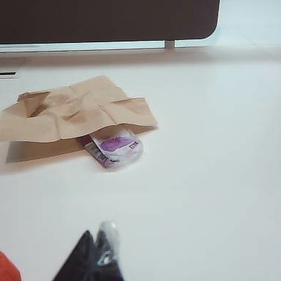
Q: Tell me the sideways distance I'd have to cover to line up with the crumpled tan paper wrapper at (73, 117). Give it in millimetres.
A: left: 68
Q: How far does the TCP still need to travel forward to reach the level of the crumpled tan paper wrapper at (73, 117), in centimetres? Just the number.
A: 30
